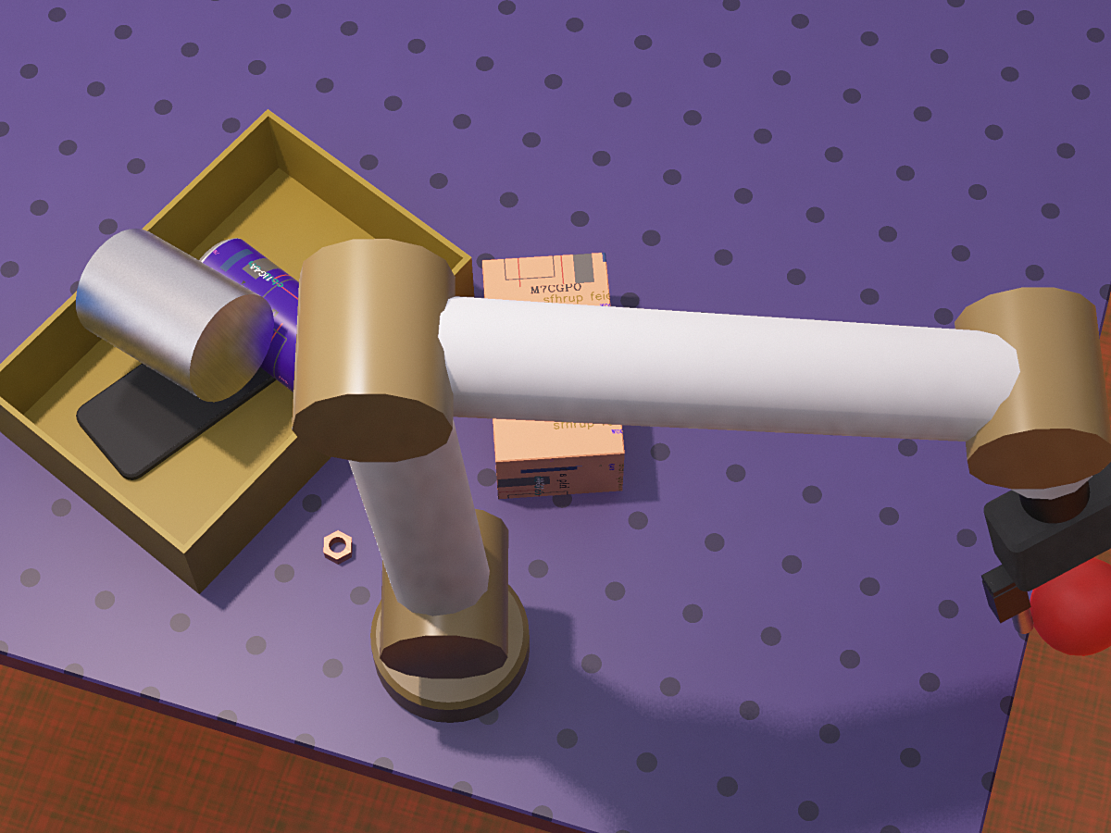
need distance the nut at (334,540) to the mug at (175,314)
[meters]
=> approximately 0.20 m
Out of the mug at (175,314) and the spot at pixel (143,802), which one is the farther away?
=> the spot at pixel (143,802)
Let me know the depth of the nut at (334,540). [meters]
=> approximately 1.66 m
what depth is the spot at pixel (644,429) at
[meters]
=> approximately 1.70 m
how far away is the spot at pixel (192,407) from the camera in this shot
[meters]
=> approximately 1.70 m
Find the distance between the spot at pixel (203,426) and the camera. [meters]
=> approximately 1.69 m
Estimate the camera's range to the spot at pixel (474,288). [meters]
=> approximately 1.75 m
